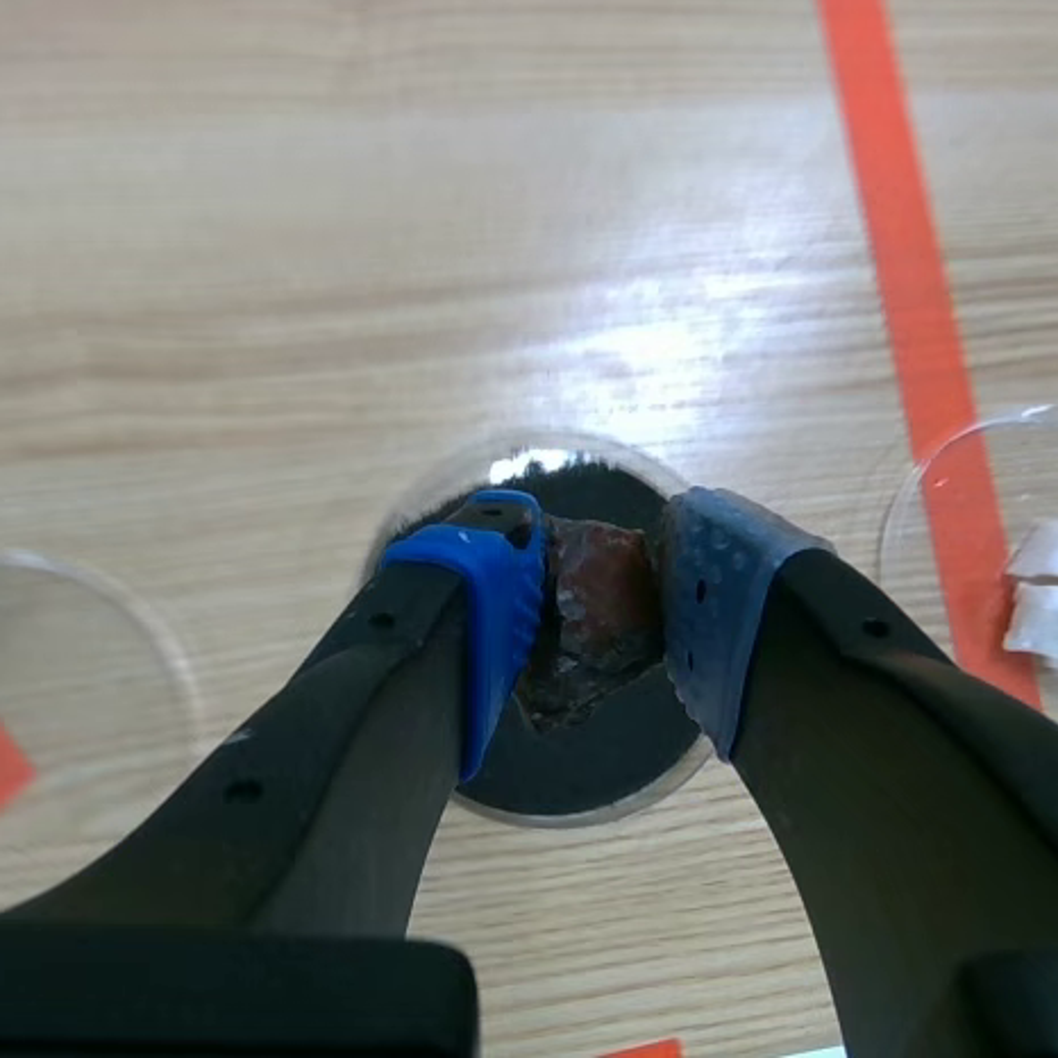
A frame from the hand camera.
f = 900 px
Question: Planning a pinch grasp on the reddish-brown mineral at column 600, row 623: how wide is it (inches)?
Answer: Something like 0.8 inches.

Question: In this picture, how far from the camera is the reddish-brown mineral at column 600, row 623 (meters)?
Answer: Somewhere near 0.146 meters.

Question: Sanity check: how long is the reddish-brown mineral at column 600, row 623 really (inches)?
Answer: 1.3 inches.

